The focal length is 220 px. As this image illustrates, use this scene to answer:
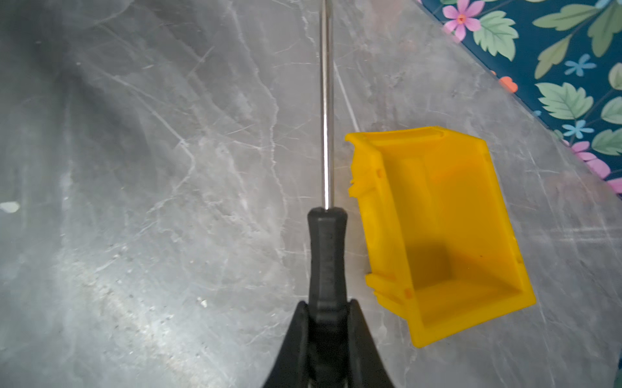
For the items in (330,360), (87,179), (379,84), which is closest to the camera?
(330,360)

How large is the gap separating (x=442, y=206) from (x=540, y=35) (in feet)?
0.872

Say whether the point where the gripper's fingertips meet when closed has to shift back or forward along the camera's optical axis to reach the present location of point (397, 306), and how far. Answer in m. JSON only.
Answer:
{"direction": "forward", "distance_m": 0.077}

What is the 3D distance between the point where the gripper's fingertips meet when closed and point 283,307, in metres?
0.135

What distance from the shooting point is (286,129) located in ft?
0.830

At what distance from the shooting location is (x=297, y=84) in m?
0.269

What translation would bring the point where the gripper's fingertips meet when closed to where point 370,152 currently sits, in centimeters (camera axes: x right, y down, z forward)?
(4.4, -7.8, 9.0)

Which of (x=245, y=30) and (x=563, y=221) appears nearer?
(x=245, y=30)

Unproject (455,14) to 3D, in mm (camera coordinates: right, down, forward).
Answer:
(210, -252, 338)

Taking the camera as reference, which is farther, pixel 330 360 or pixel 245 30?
pixel 245 30

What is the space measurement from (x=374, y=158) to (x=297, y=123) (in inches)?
4.55

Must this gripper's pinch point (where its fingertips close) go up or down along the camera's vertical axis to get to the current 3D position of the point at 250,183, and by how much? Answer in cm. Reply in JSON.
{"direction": "up", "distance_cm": 5.5}

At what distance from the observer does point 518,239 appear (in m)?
0.290

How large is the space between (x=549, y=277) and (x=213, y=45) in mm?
507

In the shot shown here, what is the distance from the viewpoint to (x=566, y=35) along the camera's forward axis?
0.918 ft

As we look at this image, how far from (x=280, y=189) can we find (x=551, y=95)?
42.2cm

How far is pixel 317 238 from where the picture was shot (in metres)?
0.080

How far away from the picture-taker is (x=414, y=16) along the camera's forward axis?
34.4 centimetres

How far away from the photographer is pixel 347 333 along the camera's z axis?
0.074 m

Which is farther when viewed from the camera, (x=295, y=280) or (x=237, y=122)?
(x=237, y=122)

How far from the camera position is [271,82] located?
26.2cm

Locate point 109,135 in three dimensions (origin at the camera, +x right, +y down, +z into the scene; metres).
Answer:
(-0.204, -0.047, 0.211)

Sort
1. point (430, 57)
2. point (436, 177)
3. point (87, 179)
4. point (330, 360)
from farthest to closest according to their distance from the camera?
point (430, 57) → point (436, 177) → point (87, 179) → point (330, 360)

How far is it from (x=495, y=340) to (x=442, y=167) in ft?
0.646

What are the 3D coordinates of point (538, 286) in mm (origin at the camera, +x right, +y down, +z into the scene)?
(281, 121, 280)

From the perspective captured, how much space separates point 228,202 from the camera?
8.71 inches

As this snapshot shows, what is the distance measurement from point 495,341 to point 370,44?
0.386m
